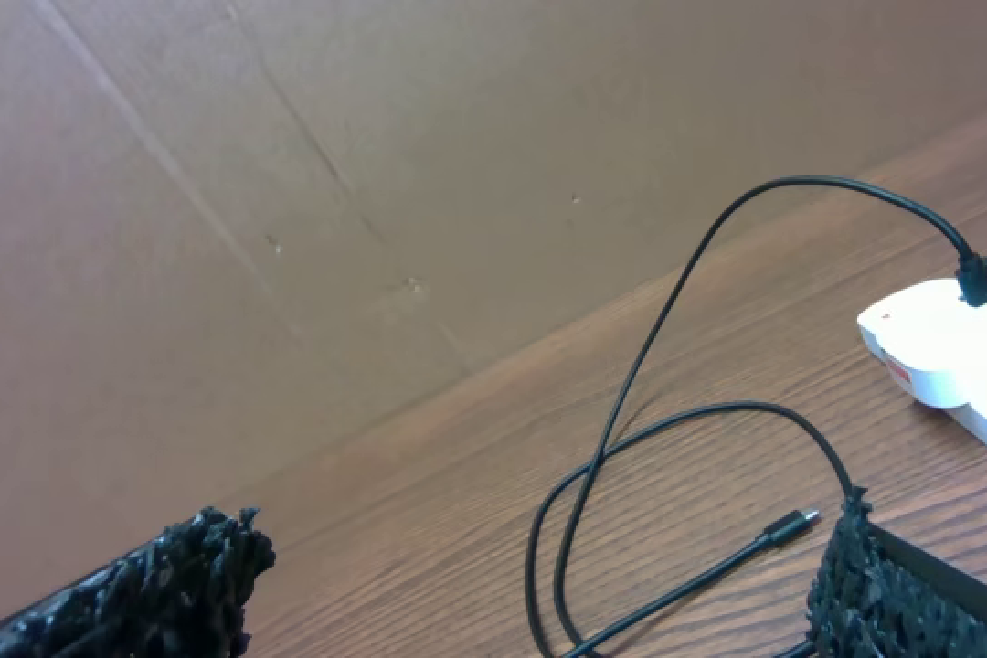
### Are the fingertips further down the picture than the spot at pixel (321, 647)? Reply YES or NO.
NO

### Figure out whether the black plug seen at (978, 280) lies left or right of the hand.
Right

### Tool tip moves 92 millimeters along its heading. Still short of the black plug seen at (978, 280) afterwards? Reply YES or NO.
YES

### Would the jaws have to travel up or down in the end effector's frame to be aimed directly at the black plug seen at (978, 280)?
Down

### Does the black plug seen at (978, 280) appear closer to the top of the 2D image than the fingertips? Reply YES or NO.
YES

